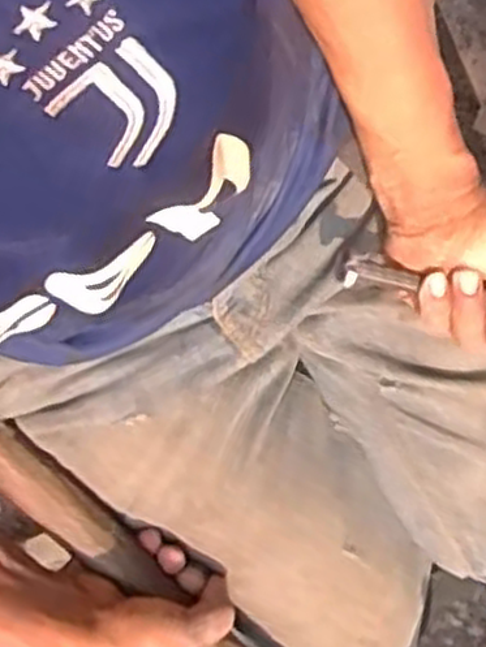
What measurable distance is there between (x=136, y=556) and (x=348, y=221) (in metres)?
0.247

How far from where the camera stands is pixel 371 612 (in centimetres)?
62.6

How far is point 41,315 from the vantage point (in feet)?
1.299

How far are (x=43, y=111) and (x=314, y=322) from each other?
374 mm

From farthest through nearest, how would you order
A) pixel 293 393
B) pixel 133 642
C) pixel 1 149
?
pixel 293 393 > pixel 133 642 > pixel 1 149

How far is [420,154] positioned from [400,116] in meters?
0.028

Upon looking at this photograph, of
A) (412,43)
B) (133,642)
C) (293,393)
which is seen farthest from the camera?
(293,393)

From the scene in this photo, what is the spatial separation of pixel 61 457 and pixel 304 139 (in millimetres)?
255

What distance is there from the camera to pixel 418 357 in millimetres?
580

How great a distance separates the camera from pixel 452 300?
0.520m

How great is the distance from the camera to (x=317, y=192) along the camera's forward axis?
54.0 cm

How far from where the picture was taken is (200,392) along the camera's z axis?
22.70 inches

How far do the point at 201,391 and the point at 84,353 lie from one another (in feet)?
0.306

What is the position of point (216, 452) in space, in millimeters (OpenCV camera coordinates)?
(-16, 78, 584)

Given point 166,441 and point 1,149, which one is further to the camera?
point 166,441

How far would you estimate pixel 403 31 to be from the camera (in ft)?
1.423

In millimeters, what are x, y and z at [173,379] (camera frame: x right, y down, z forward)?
(-42, 32, 560)

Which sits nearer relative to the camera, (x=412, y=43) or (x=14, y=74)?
(x=14, y=74)

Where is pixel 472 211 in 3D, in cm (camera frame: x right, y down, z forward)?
(13.0, -6.3, 49.6)

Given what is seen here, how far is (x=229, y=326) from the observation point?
555 mm

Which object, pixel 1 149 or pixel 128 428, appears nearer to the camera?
pixel 1 149

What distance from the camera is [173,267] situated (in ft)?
1.391

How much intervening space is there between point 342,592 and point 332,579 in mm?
12
